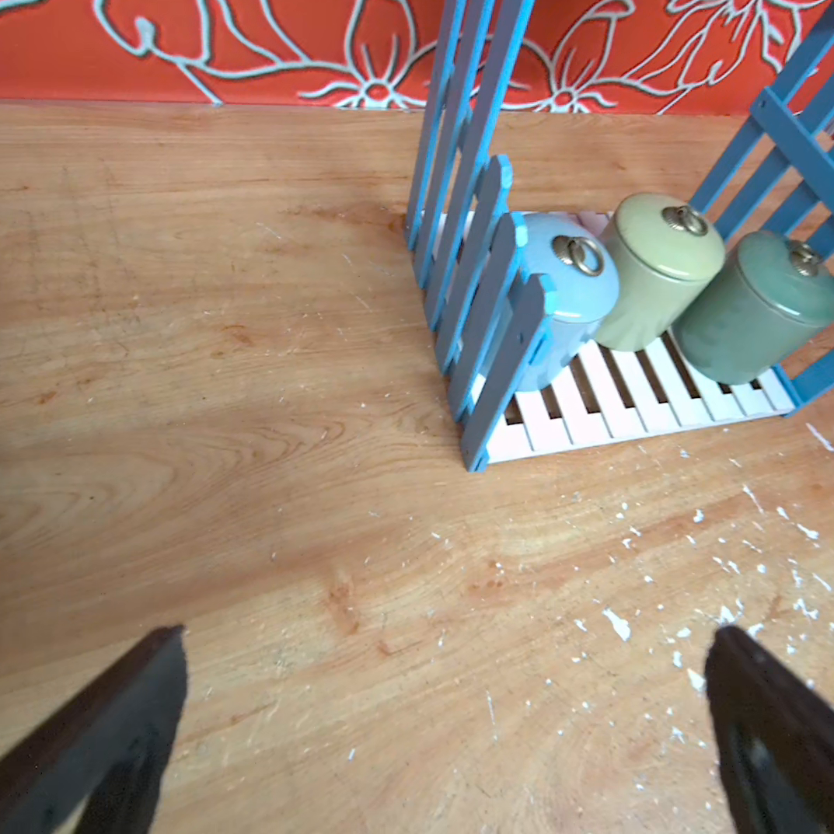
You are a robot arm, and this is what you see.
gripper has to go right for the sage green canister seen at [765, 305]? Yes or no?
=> Yes
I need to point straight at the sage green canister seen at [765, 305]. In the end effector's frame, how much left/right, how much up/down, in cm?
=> right by 22.3, down by 4.6
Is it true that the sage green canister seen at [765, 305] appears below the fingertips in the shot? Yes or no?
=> No
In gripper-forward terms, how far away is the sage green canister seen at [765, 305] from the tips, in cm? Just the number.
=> 27.1
